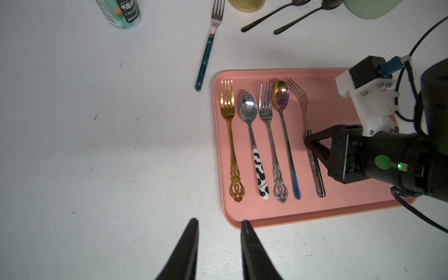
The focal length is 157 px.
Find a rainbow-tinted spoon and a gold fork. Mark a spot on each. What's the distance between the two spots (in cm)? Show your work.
Rainbow-tinted spoon: pixel (280, 95), depth ≈ 30.1 cm
Gold fork: pixel (227, 114), depth ≈ 29.3 cm
Offset in the image plane ≈ 10.8 cm
Depth offset = 30.1 − 29.3 = 0.8 cm
Straight-line distance = √(offset in the image plane² + depth offset²) = √(10.8² + 0.8²) = 10.8 cm
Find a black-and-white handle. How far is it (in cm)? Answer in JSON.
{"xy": [260, 174], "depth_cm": 27.2}
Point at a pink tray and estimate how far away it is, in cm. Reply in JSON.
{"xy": [351, 201], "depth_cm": 29.1}
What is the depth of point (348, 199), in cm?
29.1
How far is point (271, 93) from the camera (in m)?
0.315
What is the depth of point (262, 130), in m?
0.303
